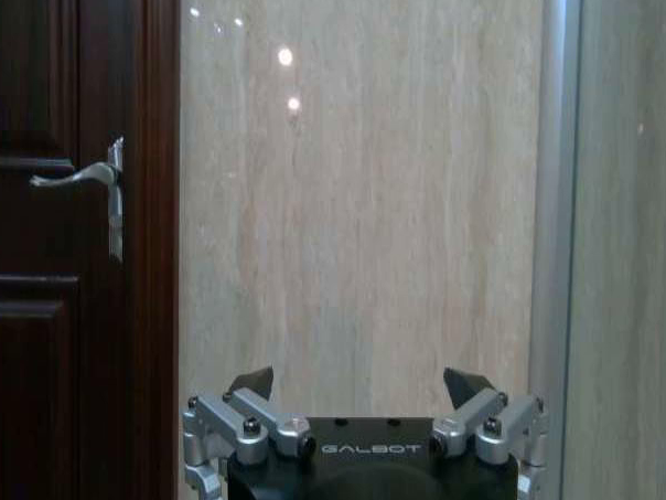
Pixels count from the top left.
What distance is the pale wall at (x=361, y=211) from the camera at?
50.6 cm.

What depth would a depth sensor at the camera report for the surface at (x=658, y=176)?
53.9 cm.

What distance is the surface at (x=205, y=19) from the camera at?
48.5 cm.

